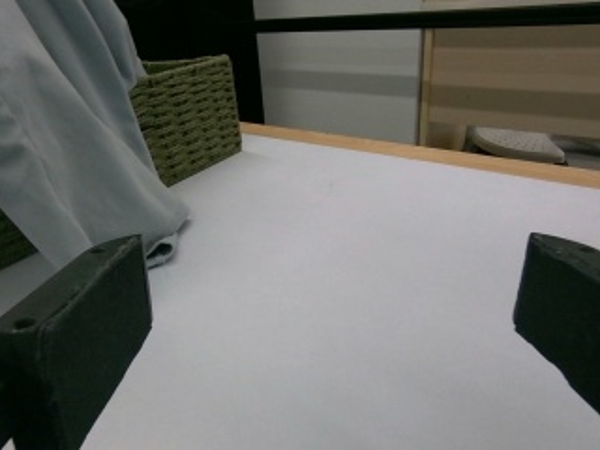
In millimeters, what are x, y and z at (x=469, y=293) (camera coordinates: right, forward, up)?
(110, 266, -45)

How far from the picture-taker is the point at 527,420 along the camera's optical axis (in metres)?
0.188

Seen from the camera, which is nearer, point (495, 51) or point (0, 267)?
point (0, 267)

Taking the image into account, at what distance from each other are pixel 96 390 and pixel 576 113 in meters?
1.542

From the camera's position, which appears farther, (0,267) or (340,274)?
(0,267)

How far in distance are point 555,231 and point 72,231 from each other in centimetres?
35.4

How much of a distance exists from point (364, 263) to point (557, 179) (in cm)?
26.4

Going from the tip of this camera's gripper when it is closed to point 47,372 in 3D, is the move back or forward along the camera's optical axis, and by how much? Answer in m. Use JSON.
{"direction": "back", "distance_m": 0.059}

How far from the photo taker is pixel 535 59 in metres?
1.258

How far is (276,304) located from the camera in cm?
27.2

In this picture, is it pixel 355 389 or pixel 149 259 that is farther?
pixel 149 259

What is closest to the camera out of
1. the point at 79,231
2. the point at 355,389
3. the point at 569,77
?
the point at 355,389

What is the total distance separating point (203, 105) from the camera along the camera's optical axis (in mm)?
470

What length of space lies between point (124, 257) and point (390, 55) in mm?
1557

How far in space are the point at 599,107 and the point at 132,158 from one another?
1.400m

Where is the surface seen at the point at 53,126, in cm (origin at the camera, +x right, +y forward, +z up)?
(-17.1, 27.9, 6.8)

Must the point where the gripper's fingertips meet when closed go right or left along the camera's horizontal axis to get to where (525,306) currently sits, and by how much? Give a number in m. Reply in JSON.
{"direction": "right", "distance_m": 0.047}

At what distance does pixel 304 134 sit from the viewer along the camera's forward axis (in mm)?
634

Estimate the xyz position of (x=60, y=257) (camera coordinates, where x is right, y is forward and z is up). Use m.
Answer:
(-0.156, 0.263, -0.021)

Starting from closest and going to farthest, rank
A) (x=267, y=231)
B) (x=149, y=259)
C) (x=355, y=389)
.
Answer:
1. (x=355, y=389)
2. (x=149, y=259)
3. (x=267, y=231)

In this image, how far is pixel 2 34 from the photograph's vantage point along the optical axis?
253 mm

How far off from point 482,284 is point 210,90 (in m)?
0.360

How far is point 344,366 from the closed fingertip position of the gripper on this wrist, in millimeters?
133

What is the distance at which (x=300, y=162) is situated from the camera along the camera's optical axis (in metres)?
0.488

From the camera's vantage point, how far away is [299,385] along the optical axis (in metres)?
0.216

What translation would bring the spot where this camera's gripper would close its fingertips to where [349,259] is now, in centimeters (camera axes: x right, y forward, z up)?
(3.0, 19.8, -2.0)

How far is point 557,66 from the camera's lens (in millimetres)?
1236
